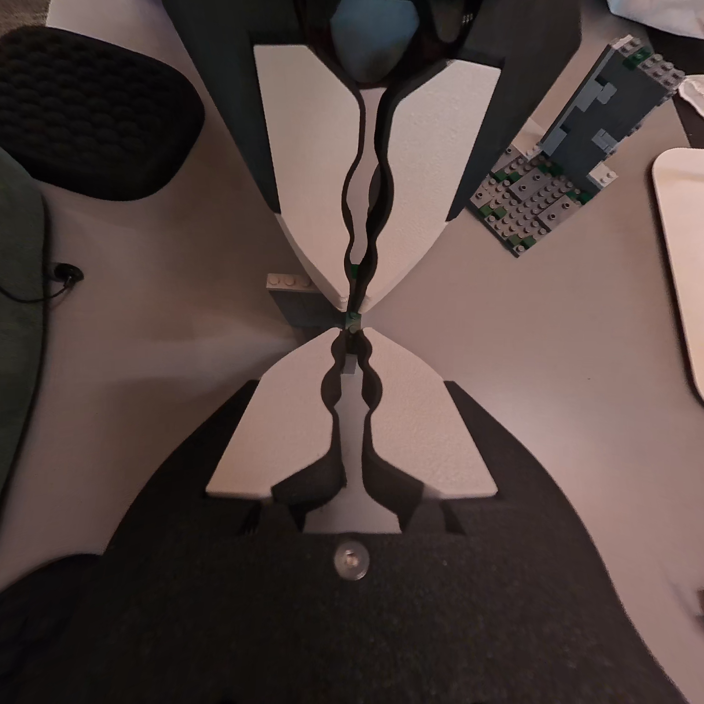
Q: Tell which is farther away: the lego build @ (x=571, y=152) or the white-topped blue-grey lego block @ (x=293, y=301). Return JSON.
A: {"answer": "lego build"}
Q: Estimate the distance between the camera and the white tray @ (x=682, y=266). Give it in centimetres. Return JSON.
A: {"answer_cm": 22.5}
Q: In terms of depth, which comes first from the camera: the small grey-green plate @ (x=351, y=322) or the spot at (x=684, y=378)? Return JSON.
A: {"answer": "small grey-green plate @ (x=351, y=322)"}
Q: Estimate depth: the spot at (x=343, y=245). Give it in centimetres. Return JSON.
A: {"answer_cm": 10.8}
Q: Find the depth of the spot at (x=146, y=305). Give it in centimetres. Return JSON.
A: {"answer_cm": 21.3}
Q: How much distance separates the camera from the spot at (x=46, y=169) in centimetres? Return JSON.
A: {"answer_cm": 22.1}
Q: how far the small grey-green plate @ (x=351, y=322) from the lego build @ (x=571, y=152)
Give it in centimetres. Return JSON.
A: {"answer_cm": 23.4}
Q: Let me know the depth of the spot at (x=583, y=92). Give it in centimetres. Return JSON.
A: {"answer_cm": 20.0}
